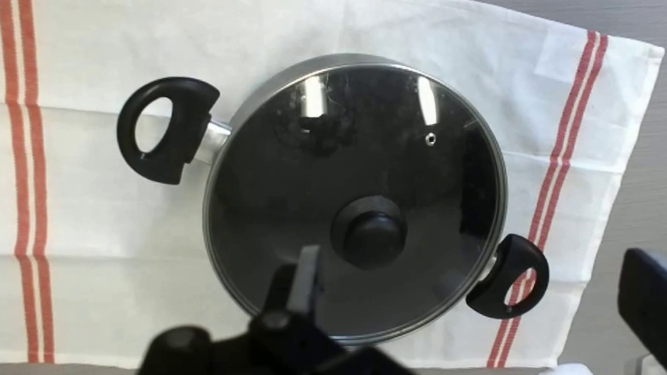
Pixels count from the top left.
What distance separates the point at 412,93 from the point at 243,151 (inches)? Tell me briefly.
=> roughly 5.3 in
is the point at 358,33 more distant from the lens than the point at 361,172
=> yes
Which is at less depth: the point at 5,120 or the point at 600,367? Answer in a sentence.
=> It looks like the point at 5,120 is nearer.
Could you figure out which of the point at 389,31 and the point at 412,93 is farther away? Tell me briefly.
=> Farther: the point at 389,31
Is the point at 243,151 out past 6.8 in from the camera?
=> yes
